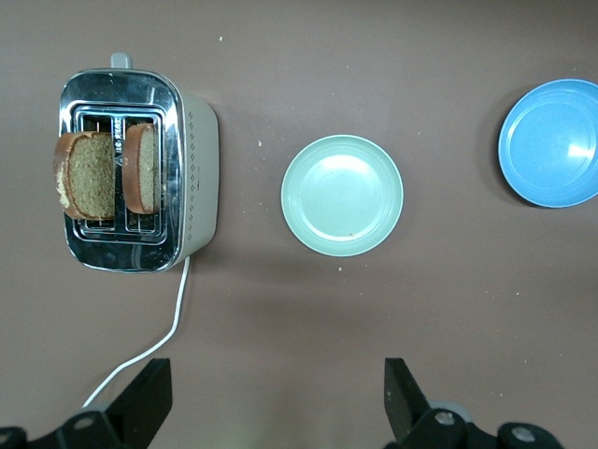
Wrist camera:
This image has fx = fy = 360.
If you stretched a string from pixel (129, 153) straight to pixel (397, 390), how long would it be? (in meters) A rough figure will do. Answer: 0.37
What's the range from the camera to pixel (487, 320)? (in meters) A rough figure will do. Answer: 0.64
Camera distance of pixel (555, 406)? (in meters) A rough figure will do. Answer: 0.66
Report the depth value at pixel (373, 299). (in meters) A rough figure will do. Answer: 0.64
What's the distance between pixel (373, 299) and pixel (351, 418)? (in meters) A rough figure will do. Answer: 0.24
camera distance: pixel (129, 153) less than pixel (102, 342)? Answer: Yep.
the depth at pixel (351, 418)? (in meters) A rough figure will do. Answer: 0.67
Estimate the distance between the camera and pixel (397, 390). (in meters) A rough figure will do. Answer: 0.13
